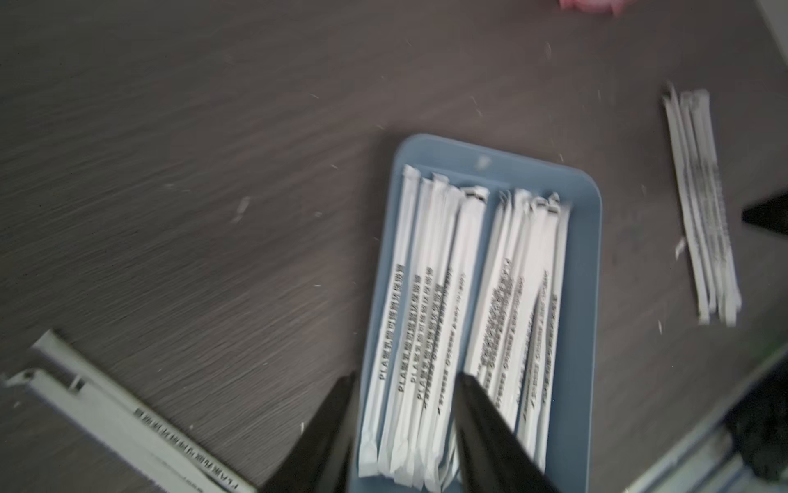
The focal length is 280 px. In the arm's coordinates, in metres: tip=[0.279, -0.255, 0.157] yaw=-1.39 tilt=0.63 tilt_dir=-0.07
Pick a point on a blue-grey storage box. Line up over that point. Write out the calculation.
Blue-grey storage box: at (472, 165)
Where the gripper would land: (371, 332)
Offset right in the image: about 0.085 m
Offset up in the image: about 0.129 m
Image right, in the arm's axes = (cos(yaw), sin(yaw)) = (cos(-1.39), sin(-1.39)) = (0.180, -0.984)
Image up, in the arm's axes = (-sin(yaw), cos(yaw)) = (0.984, 0.180)
Move = offset right * image right + offset up * image up = 0.085 * (0.180, -0.984) + 0.129 * (0.984, 0.180) = (0.142, -0.060) m
New position = tip + move = (0.279, -0.255) + (0.142, -0.060) = (0.421, -0.315) m
Distance to move = sqrt(0.142^2 + (-0.060)^2) = 0.154 m
Lined up to begin with (within 0.02 m)? 0.154 >= 0.02, so no
